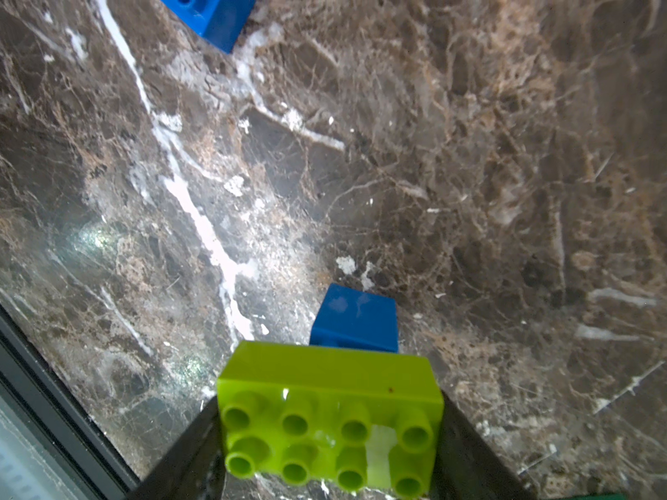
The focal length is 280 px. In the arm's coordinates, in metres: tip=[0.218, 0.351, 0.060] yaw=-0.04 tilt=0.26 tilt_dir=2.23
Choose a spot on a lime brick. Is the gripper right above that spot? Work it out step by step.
Lime brick: at (333, 413)
Where the gripper would land: (329, 408)
Offset right in the image ≈ 0.004 m
Offset up in the image ≈ 0.012 m
Image right, in the arm's axes = (cos(yaw), sin(yaw)) = (cos(-0.04), sin(-0.04)) = (0.999, -0.040)
Image up, in the arm's axes = (-sin(yaw), cos(yaw)) = (0.040, 0.999)
Move = offset right × image right + offset up × image up = 0.004 × (0.999, -0.040) + 0.012 × (0.040, 0.999) = (0.004, 0.012) m
New position = tip + move = (0.218, 0.351) + (0.004, 0.012) = (0.222, 0.363) m
Length of the move = √(0.004² + 0.012²) = 0.013 m
Lined up (within 0.02 m)? 0.013 < 0.02, so yes
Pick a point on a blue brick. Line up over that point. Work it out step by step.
Blue brick: at (355, 321)
Where the gripper would land: (329, 408)
Offset right in the image ≈ 0.006 m
Offset up in the image ≈ 0.019 m
Image right, in the arm's axes = (cos(yaw), sin(yaw)) = (cos(-0.04), sin(-0.04)) = (0.999, -0.040)
Image up, in the arm's axes = (-sin(yaw), cos(yaw)) = (0.040, 0.999)
Move = offset right × image right + offset up × image up = 0.006 × (0.999, -0.040) + 0.019 × (0.040, 0.999) = (0.007, 0.019) m
New position = tip + move = (0.218, 0.351) + (0.007, 0.019) = (0.225, 0.370) m
Length of the move = √(0.007² + 0.019²) = 0.02025 m
Lined up to begin with (within 0.02 m)? 0.02025 ≥ 0.02, so no
